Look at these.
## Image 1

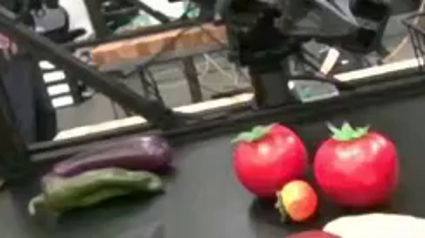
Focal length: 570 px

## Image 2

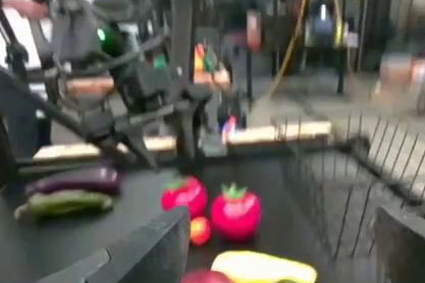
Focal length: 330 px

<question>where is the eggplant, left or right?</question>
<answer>left</answer>
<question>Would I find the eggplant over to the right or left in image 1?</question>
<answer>left</answer>
